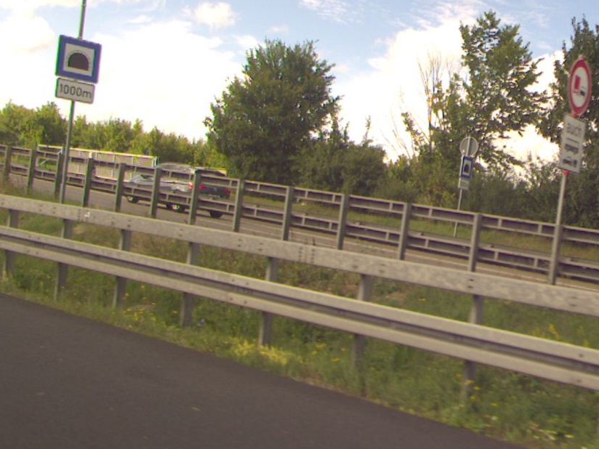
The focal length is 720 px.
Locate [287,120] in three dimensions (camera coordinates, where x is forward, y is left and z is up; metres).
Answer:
(37.38, 0.46, 5.07)

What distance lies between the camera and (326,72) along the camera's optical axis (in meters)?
39.7

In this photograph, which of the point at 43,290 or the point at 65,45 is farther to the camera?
the point at 65,45

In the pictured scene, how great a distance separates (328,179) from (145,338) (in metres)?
26.9

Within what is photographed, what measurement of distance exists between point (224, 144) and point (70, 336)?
32612 millimetres

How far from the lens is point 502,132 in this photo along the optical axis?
28597 mm

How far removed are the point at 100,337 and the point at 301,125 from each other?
101 feet

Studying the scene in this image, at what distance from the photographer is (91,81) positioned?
16986 mm

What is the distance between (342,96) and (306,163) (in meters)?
5.27

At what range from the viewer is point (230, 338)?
8139 millimetres

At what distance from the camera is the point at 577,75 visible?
364 inches

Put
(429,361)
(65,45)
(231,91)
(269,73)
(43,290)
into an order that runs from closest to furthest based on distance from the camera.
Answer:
(429,361) < (43,290) < (65,45) < (269,73) < (231,91)

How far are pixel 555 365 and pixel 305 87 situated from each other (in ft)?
110

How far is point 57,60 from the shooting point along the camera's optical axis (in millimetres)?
16671

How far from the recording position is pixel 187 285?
28.0 ft

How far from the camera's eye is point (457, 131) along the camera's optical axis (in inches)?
1245

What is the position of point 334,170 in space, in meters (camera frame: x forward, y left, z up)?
(34.20, -1.71, 2.44)

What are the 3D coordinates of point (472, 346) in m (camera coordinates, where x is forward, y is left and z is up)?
(6.06, -1.48, -1.02)

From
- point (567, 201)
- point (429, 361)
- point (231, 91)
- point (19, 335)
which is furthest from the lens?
point (231, 91)

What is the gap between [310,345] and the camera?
8895 mm

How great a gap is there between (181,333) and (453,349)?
3598 mm

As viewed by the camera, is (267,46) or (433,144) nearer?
(433,144)

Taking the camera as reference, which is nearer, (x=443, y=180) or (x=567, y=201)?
(x=567, y=201)
